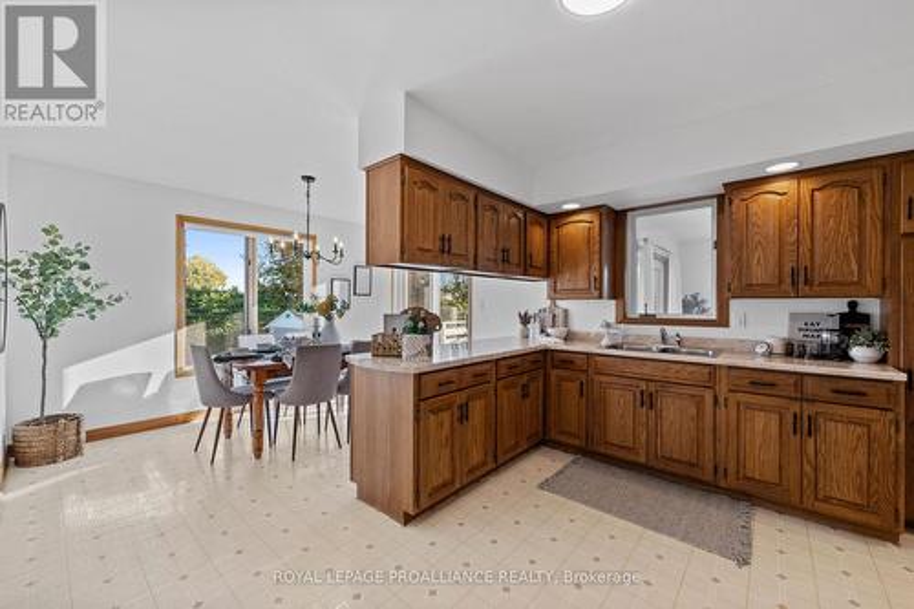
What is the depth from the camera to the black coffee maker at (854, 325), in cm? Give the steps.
Edge pixels: (847, 301), (847, 351)
Physical size across the view ≈ 33.1 cm
Apparent size = 351 - 301 = 50 px
Focal length ≈ 380 px
Distance from the camera = focal length × physical size / apparent size = 380 × 33.1 / 50 = 251.6 cm
